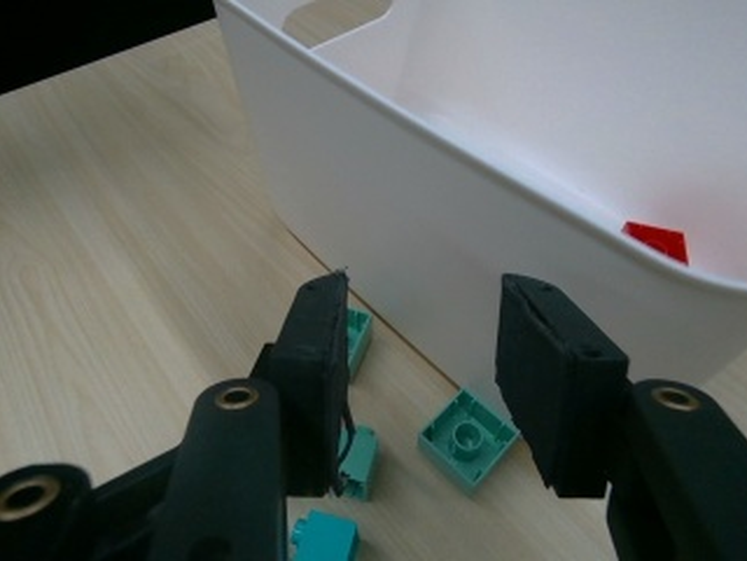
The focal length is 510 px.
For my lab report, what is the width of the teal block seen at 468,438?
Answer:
approx. 3.1 centimetres
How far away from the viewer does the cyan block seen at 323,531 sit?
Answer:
approx. 18.8 centimetres
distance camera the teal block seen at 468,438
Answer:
approx. 22.7 centimetres
